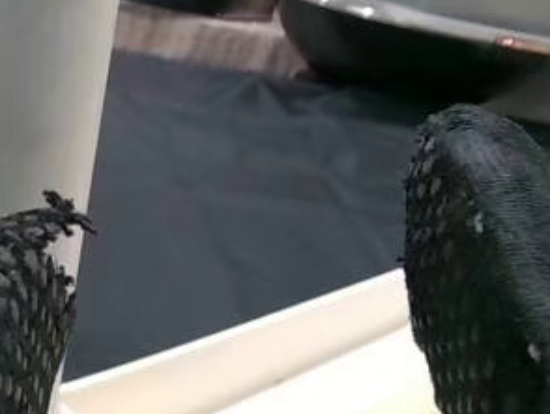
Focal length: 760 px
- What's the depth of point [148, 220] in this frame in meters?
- It's 0.418 m away.
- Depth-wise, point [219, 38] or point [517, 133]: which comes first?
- Looks like point [517, 133].
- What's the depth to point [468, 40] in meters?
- About 0.835 m.
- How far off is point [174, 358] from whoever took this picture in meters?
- About 0.239 m from the camera.
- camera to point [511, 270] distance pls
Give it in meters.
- I'd estimate 0.069 m.
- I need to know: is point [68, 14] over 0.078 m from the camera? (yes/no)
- yes
